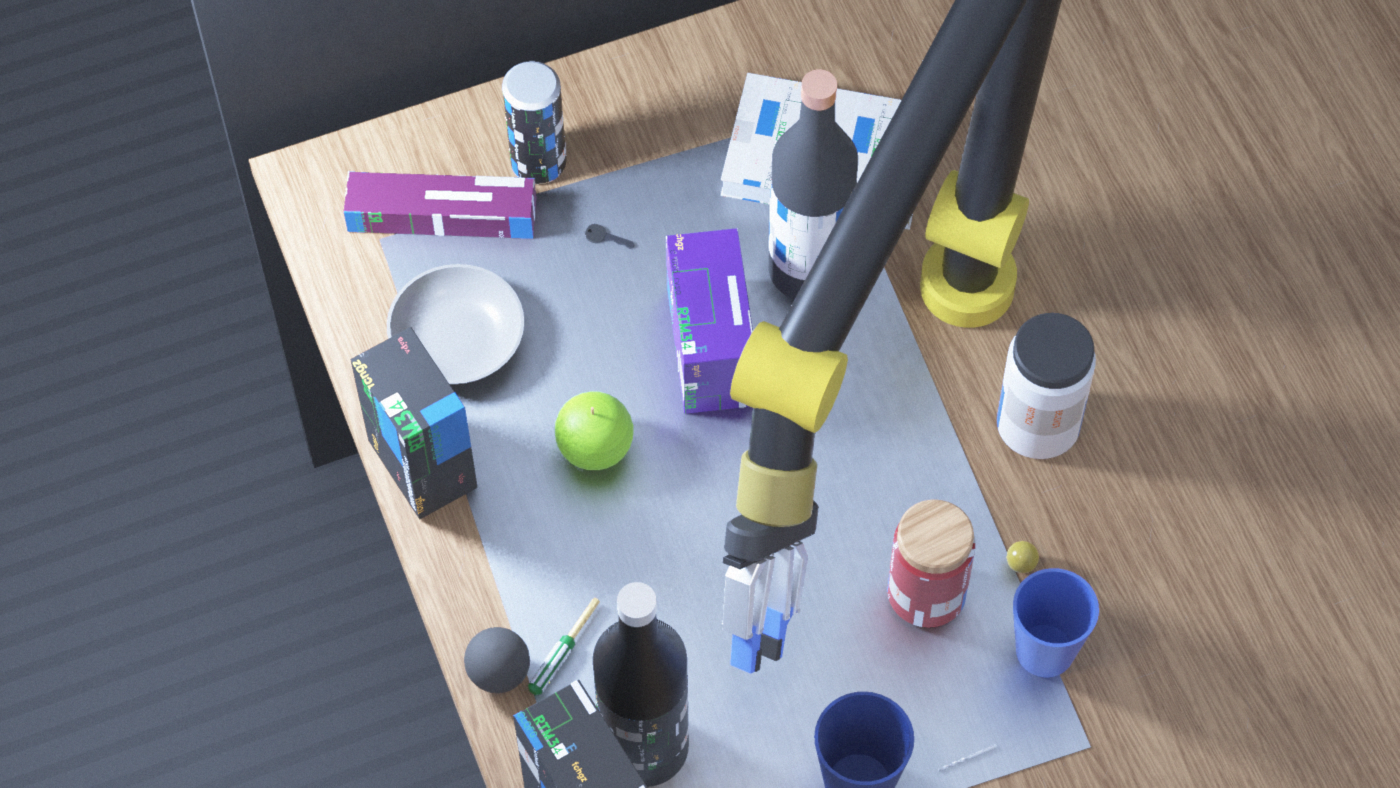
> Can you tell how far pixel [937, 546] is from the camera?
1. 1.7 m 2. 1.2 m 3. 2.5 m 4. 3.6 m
3. 2.5 m
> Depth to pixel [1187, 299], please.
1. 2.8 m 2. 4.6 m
1. 2.8 m
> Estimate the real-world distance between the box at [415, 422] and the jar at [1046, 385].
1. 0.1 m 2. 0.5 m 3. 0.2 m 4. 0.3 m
2. 0.5 m
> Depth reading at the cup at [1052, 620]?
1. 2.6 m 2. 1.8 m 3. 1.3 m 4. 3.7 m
1. 2.6 m
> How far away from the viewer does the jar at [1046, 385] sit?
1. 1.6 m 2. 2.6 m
2. 2.6 m
